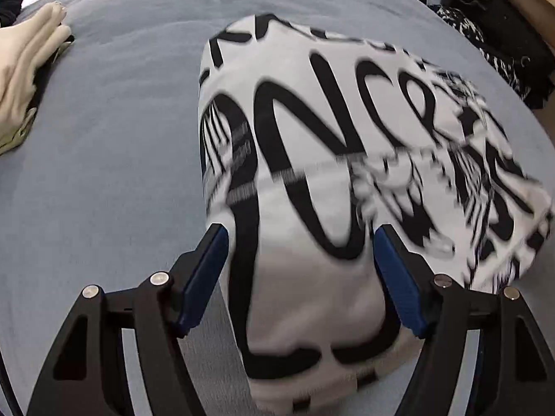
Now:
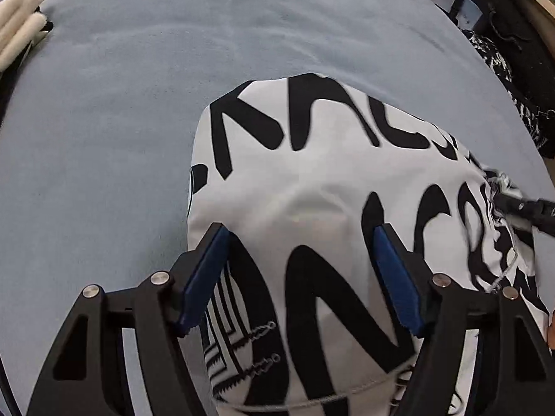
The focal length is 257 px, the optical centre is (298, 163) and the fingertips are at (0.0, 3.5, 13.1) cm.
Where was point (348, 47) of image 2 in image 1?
[317, 22]
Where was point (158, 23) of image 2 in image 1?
[164, 23]
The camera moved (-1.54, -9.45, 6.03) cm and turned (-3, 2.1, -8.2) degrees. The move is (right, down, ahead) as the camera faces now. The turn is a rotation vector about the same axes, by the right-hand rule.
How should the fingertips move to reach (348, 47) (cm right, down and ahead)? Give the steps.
In image 1: (317, 22)
Lens distortion: too large to triangulate
Depth by eye ~ 27.3 cm
Right of the camera ~ 5.9 cm
Down from the camera ~ -13.5 cm
Offset = (right, down, depth) - fingertips = (5.9, -13.5, 27.3) - (0.0, 3.5, 13.1) = (5.9, -17.0, 14.2) cm
Would the fingertips close on that exact spot? no
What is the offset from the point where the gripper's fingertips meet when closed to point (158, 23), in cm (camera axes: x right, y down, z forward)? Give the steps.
In image 1: (164, 23)
Lens distortion: too large to triangulate
Depth by eye ~ 22.4 cm
Right of the camera ~ -15.6 cm
Down from the camera ~ -15.5 cm
Offset = (right, down, depth) - fingertips = (-15.6, -15.5, 22.4) - (0.0, 3.5, 13.1) = (-15.6, -19.0, 9.3) cm
Would the fingertips close on that exact spot? no
